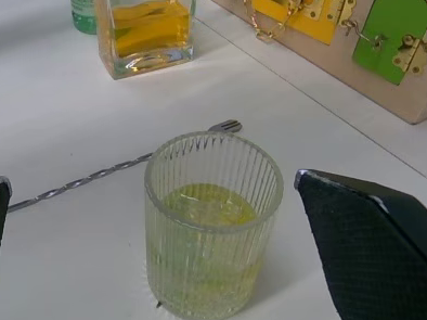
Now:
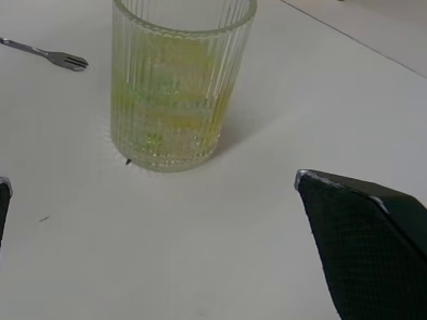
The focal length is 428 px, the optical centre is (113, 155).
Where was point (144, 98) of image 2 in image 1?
[172, 262]
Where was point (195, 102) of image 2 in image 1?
[220, 275]
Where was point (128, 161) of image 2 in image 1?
[159, 303]
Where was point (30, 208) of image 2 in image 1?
out of view
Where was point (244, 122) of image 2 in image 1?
[284, 269]
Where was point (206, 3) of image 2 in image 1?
[243, 168]
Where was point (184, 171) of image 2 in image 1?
out of view
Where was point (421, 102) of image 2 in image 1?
out of view
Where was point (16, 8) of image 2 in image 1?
[79, 118]
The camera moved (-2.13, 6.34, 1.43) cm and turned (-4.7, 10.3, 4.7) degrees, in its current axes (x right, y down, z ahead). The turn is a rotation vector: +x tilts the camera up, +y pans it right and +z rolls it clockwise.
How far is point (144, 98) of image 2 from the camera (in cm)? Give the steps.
Same point in image 1: (172, 262)
Lens distortion: small
Without the rotation = (172, 262) rotated by (4.7, -10.3, -4.7) degrees = (101, 223)
Disparity in y = 223 - 98 = 125 px
Pixels from centre = 223 - 155 = 68 px
Depth = (focal length · move down - pixels from centre · move ahead) / disparity = (428 · 6.34 - 68 · 1.43) / 125 = (2713.52 - 97.24) / 125 = 2616.28 / 125 = 20.9 cm
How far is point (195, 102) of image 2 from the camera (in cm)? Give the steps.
Same point in image 1: (220, 275)
Lens distortion: small
Without the rotation = (220, 275) rotated by (4.7, -10.3, -4.7) degrees = (147, 229)
Disparity in y = 229 - 102 = 127 px
Pixels from centre = 229 - 155 = 74 px
Depth = (focal length · move down - pixels from centre · move ahead) / disparity = (428 · 6.34 - 74 · 1.43) / 127 = (2713.52 - 105.82) / 127 = 2607.7 / 127 = 20.5 cm
